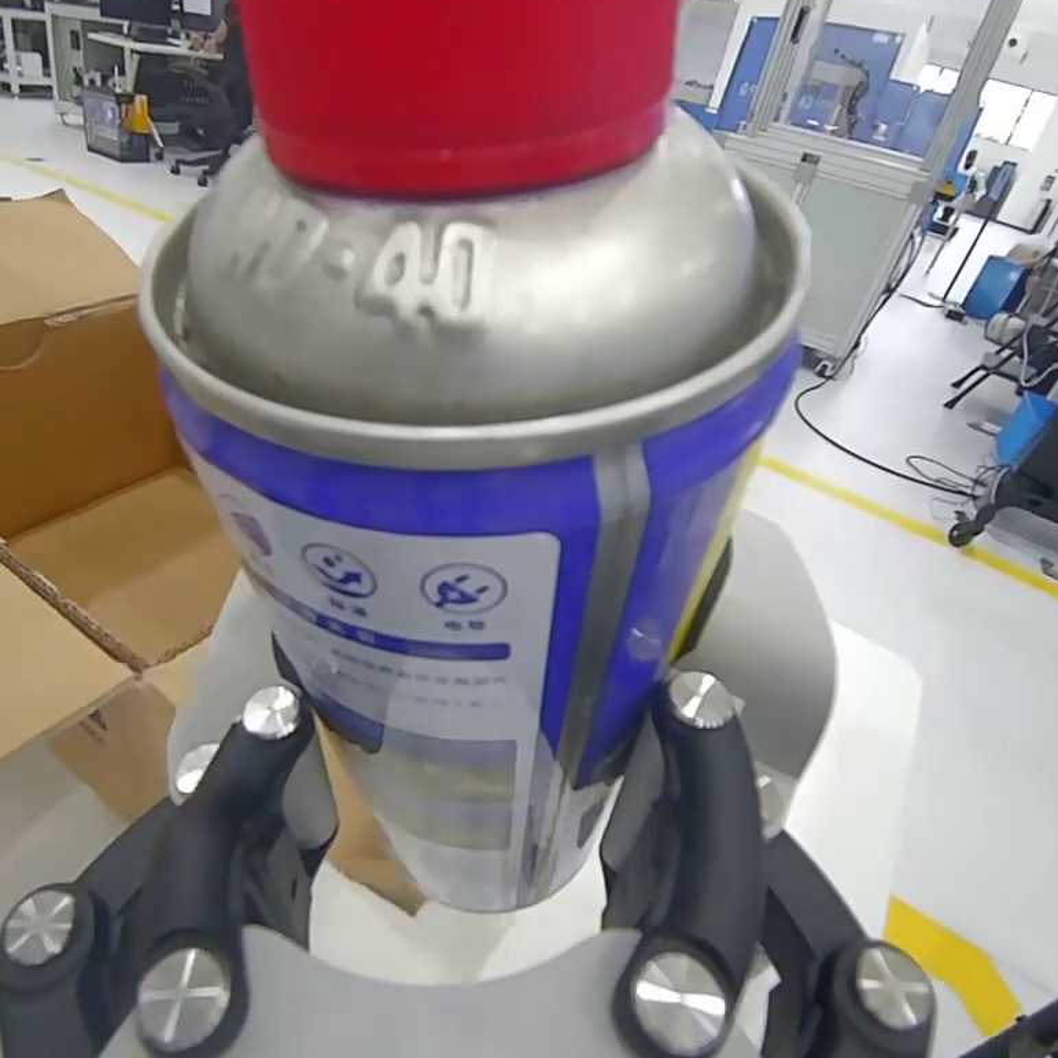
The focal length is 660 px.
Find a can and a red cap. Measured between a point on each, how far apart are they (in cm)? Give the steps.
Can: pixel (483, 511), depth ~ 5.4 cm
Red cap: pixel (449, 2), depth ~ 4.1 cm
Difference across the image ~ 3.2 cm
Depth difference = 5.4 - 4.1 = 1.3 cm
Distance = sqrt(difference across the image**2 + depth difference**2) = sqrt(3.2**2 + 1.3**2) = 3.5 cm
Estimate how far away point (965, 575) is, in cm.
186.7
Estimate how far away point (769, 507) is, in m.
2.02
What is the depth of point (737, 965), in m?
0.06
